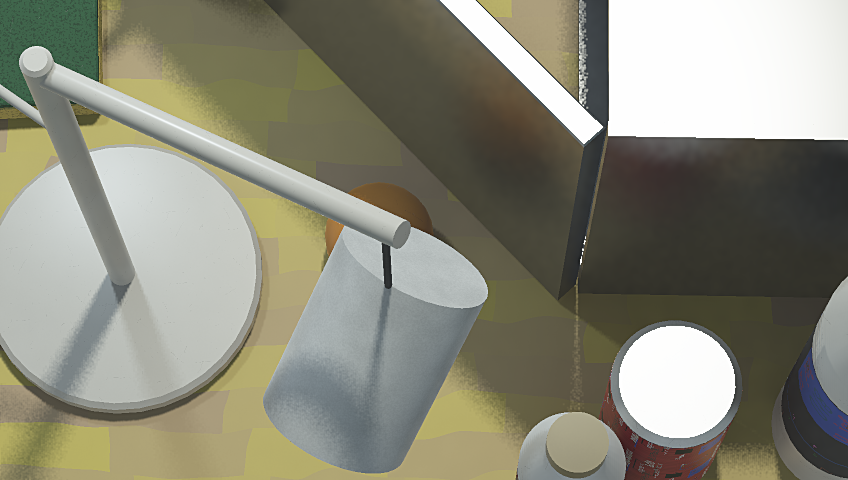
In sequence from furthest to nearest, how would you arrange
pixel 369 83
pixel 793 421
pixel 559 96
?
pixel 369 83 → pixel 793 421 → pixel 559 96

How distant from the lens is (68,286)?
1344mm

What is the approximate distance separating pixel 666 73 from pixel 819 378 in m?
0.174

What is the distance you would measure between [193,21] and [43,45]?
0.089 meters

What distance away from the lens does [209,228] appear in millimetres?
1354

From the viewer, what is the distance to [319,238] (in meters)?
1.367

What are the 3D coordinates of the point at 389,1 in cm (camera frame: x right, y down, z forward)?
(-1.7, -11.8, 120.4)

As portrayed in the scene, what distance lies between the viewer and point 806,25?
113.5 cm

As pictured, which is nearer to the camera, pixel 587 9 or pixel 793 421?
pixel 793 421

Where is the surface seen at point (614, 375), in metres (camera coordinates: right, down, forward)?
(0.095, 0.068, 1.218)

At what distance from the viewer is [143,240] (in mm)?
1352

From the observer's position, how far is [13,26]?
54.38 inches

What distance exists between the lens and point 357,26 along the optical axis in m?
1.285

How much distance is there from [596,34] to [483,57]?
0.264 m

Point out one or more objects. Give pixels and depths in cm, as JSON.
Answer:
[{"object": "can", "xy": [672, 400], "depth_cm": 121.2}]

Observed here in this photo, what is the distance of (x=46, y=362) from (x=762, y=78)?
1.443ft

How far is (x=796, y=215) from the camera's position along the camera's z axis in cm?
122.1

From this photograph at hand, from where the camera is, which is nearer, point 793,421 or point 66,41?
point 793,421
